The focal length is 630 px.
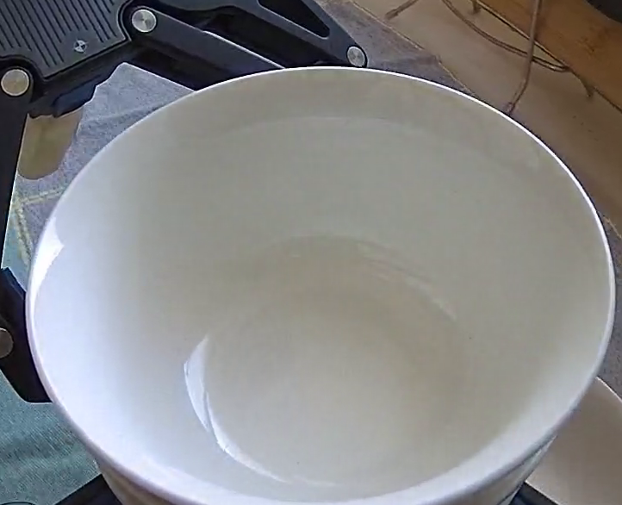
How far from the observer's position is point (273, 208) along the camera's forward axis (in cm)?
15.3

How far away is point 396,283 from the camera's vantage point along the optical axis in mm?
152

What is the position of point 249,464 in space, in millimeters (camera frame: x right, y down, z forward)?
(-13, 44, 128)

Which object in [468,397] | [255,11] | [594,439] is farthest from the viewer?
[594,439]

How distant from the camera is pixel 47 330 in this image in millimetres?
101

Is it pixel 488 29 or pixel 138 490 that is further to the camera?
pixel 488 29

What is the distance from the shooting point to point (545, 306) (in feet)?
0.384

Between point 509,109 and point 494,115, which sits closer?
point 494,115

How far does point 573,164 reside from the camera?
41.9cm

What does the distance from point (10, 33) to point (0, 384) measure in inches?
6.95

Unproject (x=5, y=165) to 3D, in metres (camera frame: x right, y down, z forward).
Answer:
(-0.073, -0.022, 0.141)

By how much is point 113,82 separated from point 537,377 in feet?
1.275

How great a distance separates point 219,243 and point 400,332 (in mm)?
47

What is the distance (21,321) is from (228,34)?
104 millimetres

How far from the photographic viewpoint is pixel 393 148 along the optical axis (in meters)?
0.147

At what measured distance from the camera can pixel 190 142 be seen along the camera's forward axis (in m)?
0.143

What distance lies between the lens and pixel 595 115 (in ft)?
1.549

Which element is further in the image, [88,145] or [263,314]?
[88,145]

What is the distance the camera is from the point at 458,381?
134 mm

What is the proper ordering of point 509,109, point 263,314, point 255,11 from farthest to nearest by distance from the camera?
point 509,109 → point 255,11 → point 263,314

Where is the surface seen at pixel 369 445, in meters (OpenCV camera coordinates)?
(0.012, 0.040, 0.130)

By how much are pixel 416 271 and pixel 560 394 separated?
61 millimetres
